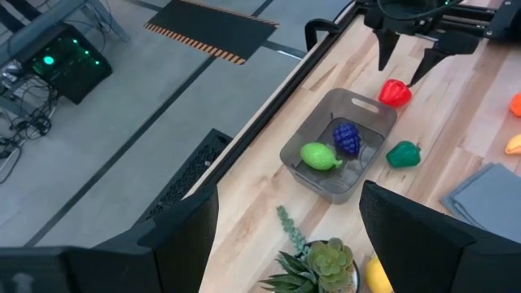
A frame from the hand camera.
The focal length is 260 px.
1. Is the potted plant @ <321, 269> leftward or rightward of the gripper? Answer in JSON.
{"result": "right"}
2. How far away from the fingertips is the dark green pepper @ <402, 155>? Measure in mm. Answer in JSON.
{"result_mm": 425}
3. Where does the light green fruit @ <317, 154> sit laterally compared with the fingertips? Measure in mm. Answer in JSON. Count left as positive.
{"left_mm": -91}
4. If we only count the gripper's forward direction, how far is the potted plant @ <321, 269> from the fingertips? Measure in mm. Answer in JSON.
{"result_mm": 194}
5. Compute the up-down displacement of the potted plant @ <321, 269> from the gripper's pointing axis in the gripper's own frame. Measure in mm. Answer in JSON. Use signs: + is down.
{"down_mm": 231}
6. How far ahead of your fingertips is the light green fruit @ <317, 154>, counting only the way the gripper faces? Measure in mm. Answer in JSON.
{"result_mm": 368}
